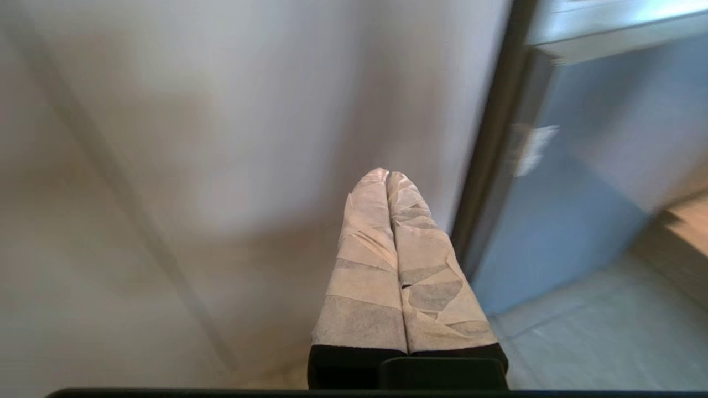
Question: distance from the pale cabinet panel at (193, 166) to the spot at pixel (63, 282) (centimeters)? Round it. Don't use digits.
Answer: twenty-four centimetres

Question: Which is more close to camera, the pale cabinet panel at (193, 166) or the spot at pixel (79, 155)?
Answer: the spot at pixel (79, 155)

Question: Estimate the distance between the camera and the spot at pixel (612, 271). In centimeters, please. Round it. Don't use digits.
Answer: one hundred thirteen centimetres

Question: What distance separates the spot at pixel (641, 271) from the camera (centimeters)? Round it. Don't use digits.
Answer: one hundred thirteen centimetres

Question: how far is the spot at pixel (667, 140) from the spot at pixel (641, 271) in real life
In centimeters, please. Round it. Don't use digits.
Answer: sixty-two centimetres

